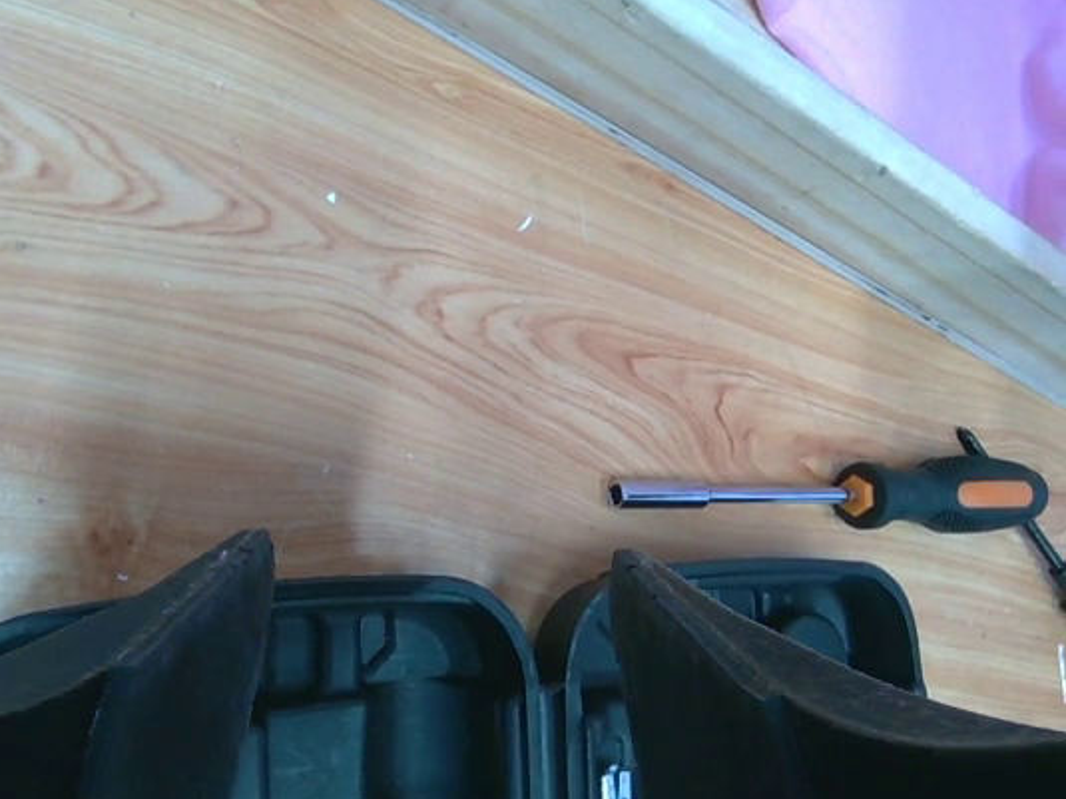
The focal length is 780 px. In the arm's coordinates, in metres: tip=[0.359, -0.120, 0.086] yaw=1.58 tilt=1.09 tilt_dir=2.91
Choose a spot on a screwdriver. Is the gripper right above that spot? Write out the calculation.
Screwdriver: at (951, 495)
Spot straight below the gripper: (334, 567)
Gap right in the picture ≈ 0.226 m
Gap up in the picture ≈ 0.032 m
Picture right, in the arm's axes = (cos(yaw), sin(yaw)) = (cos(1.58), sin(1.58)) = (-0.009, 1.000)
Picture up, in the arm's axes = (-sin(yaw), cos(yaw)) = (-1.000, -0.009)
Move = gap right × picture right + gap up × picture up = 0.226 × (-0.009, 1.000) + 0.032 × (-1.000, -0.009) = (-0.034, 0.226) m
Target = tip + move = (0.359, -0.120) + (-0.034, 0.226) = (0.325, 0.106) m
Length of the move = √((-0.034)² + 0.226²) = 0.229 m
Lined up (within 0.02 m)? 0.229 ≥ 0.02, so no
